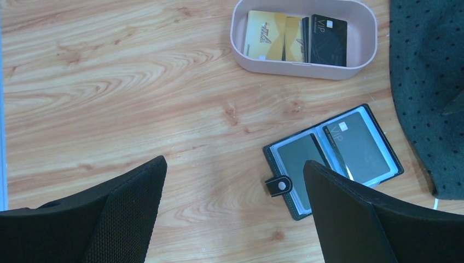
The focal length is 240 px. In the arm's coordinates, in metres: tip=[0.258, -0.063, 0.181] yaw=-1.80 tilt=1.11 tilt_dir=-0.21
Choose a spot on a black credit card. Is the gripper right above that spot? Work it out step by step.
Black credit card: pixel (329, 47)
Spot straight below the gripper: (241, 178)
Gap right in the image ≈ 0.121 m
Gap up in the image ≈ 0.181 m
Image right, in the arm's axes = (cos(yaw), sin(yaw)) = (cos(-1.80), sin(-1.80)) = (-0.227, -0.974)
Image up, in the arm's axes = (-sin(yaw), cos(yaw)) = (0.974, -0.227)
Move = gap right × image right + gap up × image up = 0.121 × (-0.227, -0.974) + 0.181 × (0.974, -0.227) = (0.149, -0.159) m
Goal = tip + move = (0.258, -0.063) + (0.149, -0.159) = (0.407, -0.222) m
Distance to move = √(0.149² + (-0.159)²) = 0.218 m
Lined up (within 0.02 m)? 0.218 ≥ 0.02, so no
